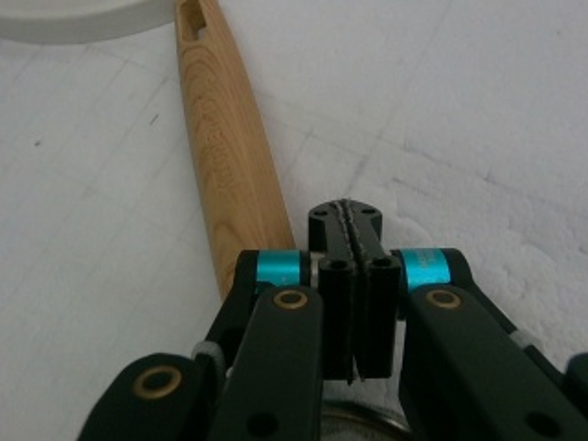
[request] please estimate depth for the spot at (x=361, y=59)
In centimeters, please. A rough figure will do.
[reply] 13
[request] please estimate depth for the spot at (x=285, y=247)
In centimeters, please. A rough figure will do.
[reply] 9
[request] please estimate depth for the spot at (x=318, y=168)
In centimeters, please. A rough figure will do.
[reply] 12
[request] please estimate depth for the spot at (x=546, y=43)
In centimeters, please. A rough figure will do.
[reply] 12
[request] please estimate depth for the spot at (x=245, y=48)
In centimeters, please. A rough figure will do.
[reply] 14
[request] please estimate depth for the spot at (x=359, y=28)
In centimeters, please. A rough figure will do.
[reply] 14
